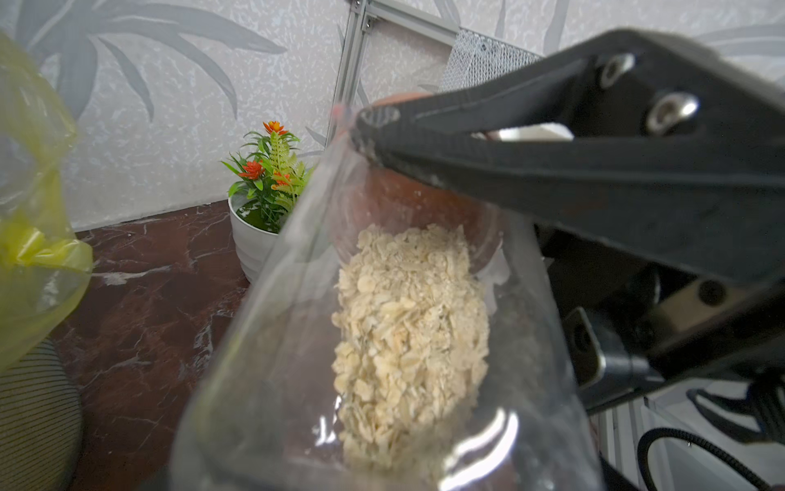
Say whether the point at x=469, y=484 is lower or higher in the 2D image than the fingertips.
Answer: Lower.
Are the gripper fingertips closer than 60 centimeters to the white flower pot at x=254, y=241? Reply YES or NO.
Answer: YES.
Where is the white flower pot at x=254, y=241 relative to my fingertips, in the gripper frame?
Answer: Left by 16.3 centimeters, down by 5.8 centimeters, forward by 23.4 centimeters.
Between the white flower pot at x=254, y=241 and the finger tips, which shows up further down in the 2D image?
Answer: The finger tips.
